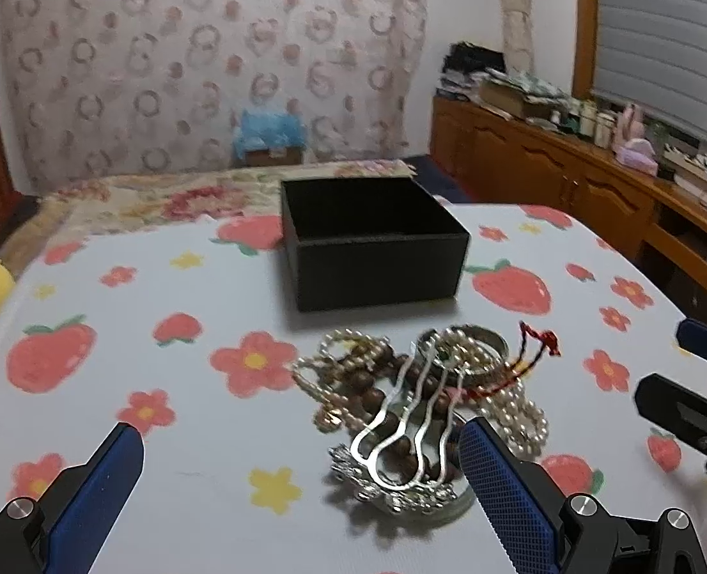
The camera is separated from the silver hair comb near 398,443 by 18.8 centimetres.
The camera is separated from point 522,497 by 7.3 centimetres.
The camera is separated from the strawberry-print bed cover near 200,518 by 15.0 centimetres.
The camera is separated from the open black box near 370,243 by 26.0 centimetres.
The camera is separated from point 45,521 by 5.0 centimetres.
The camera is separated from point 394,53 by 193.2 centimetres.
